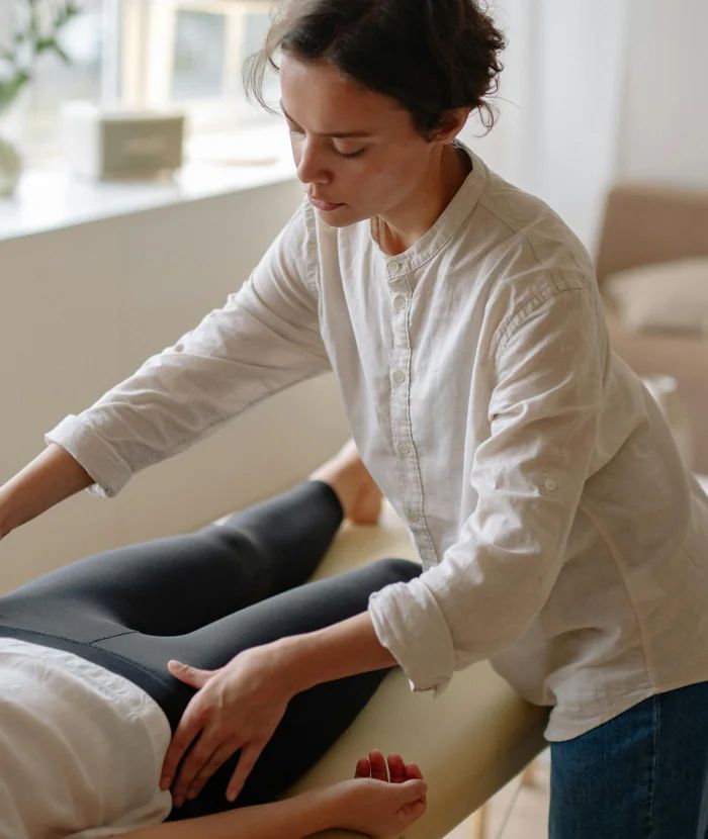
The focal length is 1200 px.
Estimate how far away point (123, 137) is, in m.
2.500
